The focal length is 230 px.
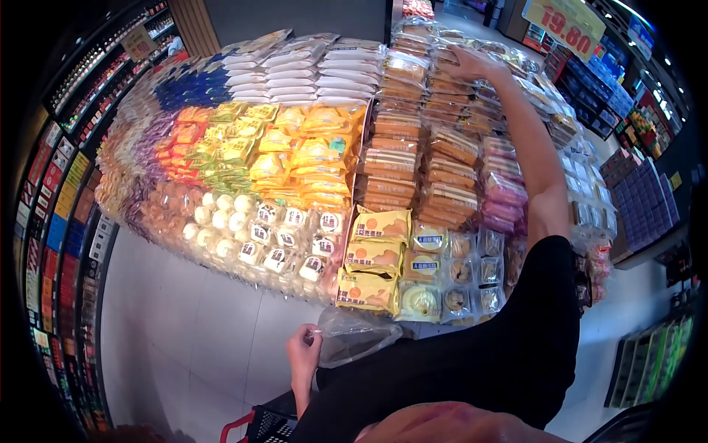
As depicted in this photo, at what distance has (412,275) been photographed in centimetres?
48.6

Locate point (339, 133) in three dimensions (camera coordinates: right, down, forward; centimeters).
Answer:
(-5.0, -21.0, 50.6)

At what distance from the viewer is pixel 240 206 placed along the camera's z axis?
0.623 meters

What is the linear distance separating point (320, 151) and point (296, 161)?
0.060m

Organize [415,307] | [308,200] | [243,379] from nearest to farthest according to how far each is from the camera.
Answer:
[415,307]
[308,200]
[243,379]

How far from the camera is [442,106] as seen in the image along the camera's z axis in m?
0.508

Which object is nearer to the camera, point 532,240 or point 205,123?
point 532,240

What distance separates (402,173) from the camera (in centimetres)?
48.8

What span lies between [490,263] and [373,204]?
349 mm

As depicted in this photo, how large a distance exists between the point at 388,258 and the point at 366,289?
0.288ft

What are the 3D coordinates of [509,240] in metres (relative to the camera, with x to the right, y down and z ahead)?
(0.436, 0.053, 0.560)

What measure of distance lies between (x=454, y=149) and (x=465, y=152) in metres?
0.027

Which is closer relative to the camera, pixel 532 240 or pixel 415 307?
pixel 532 240

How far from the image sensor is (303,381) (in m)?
0.384

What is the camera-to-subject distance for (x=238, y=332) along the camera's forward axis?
1.452 meters

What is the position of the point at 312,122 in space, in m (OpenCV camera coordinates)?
(-0.116, -0.244, 0.509)

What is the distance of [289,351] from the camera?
1.419 feet

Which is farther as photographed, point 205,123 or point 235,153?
point 205,123

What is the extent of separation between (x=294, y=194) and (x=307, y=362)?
42.2 centimetres

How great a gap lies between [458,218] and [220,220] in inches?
27.13

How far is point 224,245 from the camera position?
56.8cm

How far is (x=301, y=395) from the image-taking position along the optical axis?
0.370 m

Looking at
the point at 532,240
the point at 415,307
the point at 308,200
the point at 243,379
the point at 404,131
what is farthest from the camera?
the point at 243,379
